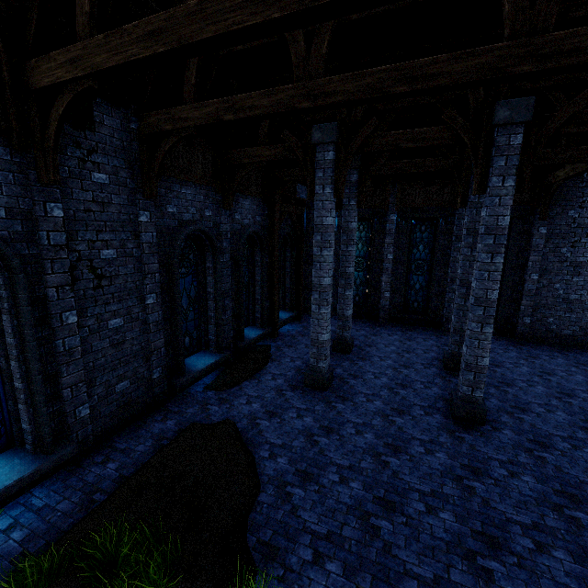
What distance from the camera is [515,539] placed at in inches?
177

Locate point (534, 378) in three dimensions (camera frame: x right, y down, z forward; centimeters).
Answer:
(791, 280, 968)

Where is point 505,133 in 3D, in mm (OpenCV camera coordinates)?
(4403, -3334, 6113)

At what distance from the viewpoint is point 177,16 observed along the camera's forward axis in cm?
331

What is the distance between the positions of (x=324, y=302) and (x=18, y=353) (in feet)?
21.2

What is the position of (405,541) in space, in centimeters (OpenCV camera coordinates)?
(169, 375, 445)

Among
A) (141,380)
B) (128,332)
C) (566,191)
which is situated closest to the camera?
(128,332)

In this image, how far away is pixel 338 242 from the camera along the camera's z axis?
16.0 meters

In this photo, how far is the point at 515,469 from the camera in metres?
5.89

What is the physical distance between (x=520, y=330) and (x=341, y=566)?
43.7ft

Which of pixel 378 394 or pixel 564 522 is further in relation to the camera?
pixel 378 394

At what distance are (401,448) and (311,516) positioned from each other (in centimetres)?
261

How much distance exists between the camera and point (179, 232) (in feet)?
25.4

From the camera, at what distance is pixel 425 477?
5648 millimetres

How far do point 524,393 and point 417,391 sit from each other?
10.4 feet

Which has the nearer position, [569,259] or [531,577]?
[531,577]

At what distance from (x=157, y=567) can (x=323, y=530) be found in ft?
7.80

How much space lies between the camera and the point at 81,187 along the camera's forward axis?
5.55 meters

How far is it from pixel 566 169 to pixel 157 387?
14.9 m

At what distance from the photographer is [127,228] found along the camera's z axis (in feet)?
21.3

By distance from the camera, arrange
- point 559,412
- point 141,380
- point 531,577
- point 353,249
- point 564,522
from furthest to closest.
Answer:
point 353,249 > point 559,412 > point 141,380 > point 564,522 > point 531,577

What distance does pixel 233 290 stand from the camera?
412 inches

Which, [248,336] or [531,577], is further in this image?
[248,336]
